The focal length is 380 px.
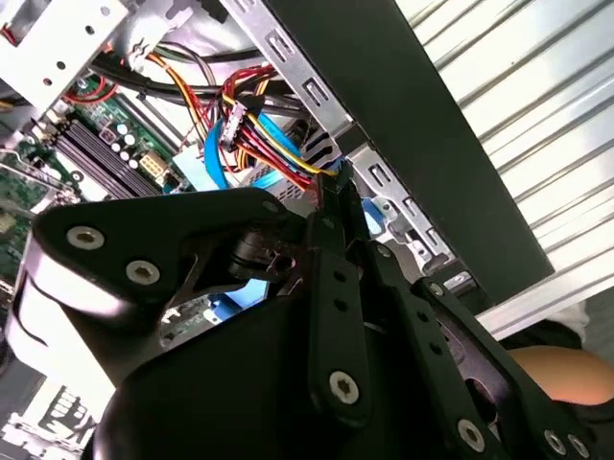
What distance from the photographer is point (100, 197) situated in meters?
0.350

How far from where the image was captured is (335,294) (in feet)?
0.281

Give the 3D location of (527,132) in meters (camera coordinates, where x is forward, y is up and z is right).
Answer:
(0.340, 0.087, 0.200)

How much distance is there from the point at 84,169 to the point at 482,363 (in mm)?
341

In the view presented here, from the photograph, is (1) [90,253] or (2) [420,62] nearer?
(1) [90,253]

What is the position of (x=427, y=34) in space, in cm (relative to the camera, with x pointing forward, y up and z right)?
(29.6, 15.3, 9.6)

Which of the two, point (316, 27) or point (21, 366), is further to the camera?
point (21, 366)

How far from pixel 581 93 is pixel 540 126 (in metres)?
0.039

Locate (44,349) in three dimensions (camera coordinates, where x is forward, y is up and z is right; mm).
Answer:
(79, -25, -55)

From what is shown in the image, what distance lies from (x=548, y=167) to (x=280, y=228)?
0.344 m

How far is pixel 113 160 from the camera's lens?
1.054 feet

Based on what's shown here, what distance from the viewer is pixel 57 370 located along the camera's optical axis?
0.080 m

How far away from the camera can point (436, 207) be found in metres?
0.178

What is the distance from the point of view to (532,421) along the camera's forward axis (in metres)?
0.083

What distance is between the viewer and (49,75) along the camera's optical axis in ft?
0.507

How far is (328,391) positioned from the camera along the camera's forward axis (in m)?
0.062

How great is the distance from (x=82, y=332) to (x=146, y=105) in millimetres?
287

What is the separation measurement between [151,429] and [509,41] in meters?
0.355

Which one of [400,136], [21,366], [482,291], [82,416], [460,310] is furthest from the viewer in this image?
[82,416]

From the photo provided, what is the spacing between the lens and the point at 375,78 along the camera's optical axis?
148mm

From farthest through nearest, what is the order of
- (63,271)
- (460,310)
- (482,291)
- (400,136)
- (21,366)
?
(21,366)
(482,291)
(400,136)
(460,310)
(63,271)

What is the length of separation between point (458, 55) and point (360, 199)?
0.223 m

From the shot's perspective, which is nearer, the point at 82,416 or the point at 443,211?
the point at 443,211
